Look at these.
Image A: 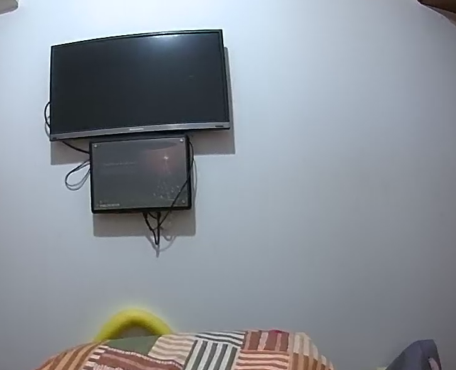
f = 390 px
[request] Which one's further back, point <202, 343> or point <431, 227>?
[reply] Point <431, 227>.
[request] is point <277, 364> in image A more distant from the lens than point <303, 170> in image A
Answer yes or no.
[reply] No.
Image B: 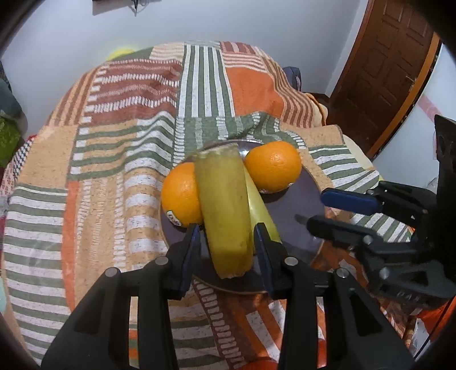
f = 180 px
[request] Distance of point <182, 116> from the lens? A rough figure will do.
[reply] 1 foot.
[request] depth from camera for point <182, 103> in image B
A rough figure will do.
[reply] 1 foot.
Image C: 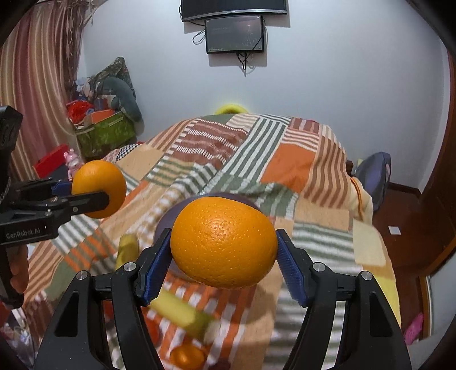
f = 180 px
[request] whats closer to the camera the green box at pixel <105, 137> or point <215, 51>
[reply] Point <215, 51>.
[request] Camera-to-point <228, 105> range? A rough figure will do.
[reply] 4 feet.
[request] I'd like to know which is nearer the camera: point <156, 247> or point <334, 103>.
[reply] Point <156, 247>.
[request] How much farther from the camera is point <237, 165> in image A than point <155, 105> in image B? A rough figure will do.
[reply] 4 feet.
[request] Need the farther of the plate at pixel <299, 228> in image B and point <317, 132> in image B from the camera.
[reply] Point <317, 132> in image B.
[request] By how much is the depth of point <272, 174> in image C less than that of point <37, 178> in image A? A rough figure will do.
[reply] 4 feet.
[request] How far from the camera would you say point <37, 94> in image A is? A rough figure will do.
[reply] 5 feet.
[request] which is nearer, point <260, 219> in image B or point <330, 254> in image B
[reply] Point <260, 219> in image B.
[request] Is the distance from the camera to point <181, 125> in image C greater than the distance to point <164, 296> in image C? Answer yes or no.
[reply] Yes.
